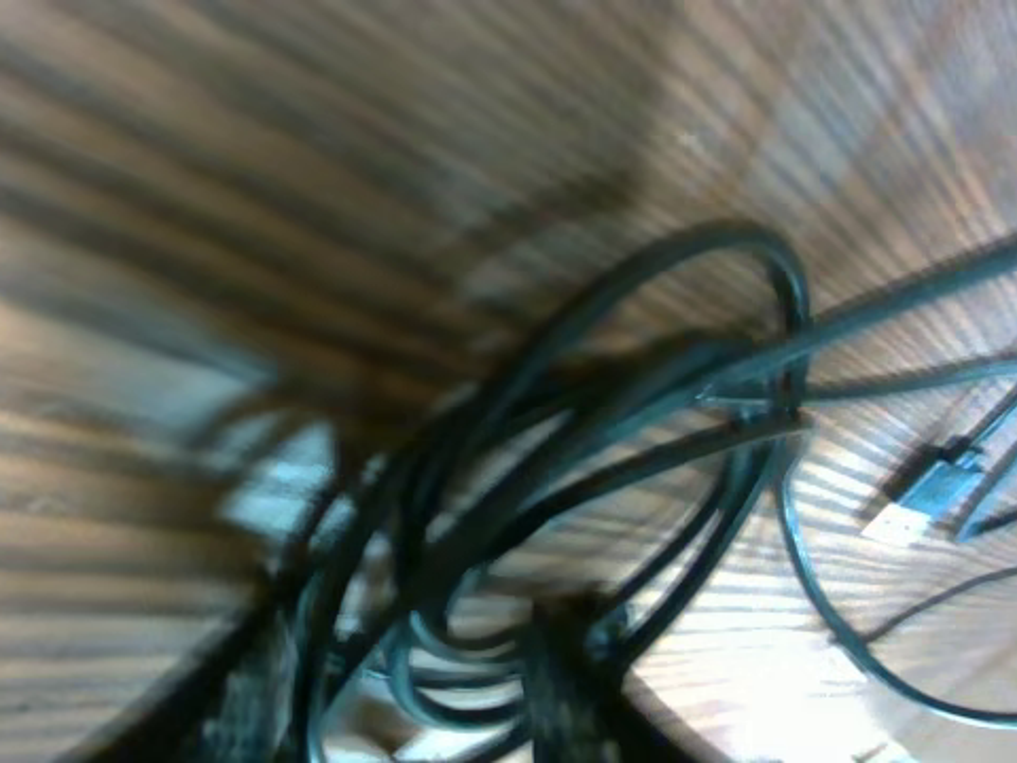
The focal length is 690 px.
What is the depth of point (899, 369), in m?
0.138
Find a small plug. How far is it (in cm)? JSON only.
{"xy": [937, 477], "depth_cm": 18.9}
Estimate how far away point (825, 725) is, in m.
0.397
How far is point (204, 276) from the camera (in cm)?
6.2
